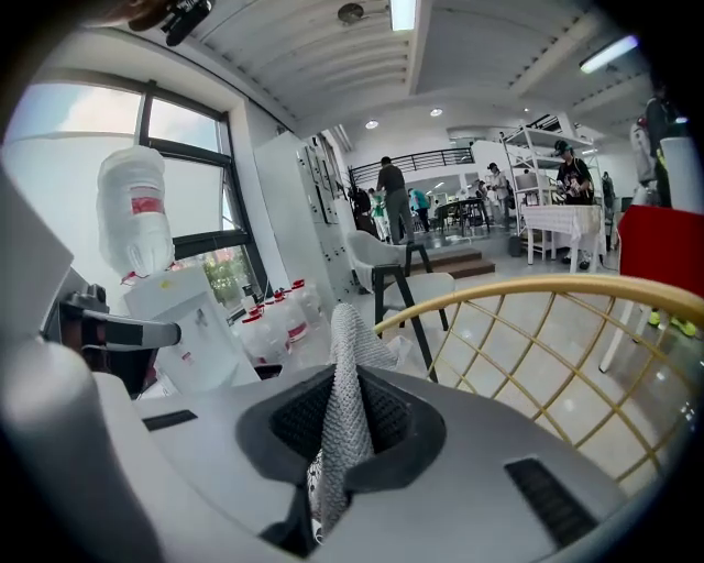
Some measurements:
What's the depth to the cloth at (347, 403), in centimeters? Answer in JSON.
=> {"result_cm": 8.3}
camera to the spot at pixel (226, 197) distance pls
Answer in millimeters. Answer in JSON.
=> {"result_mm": 1335}
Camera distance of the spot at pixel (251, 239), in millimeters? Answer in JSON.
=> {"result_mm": 1497}
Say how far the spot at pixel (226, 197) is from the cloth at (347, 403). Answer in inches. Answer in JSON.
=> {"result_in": 78.5}
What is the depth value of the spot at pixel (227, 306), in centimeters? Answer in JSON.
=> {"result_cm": 133.6}
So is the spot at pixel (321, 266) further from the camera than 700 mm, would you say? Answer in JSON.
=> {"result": true}
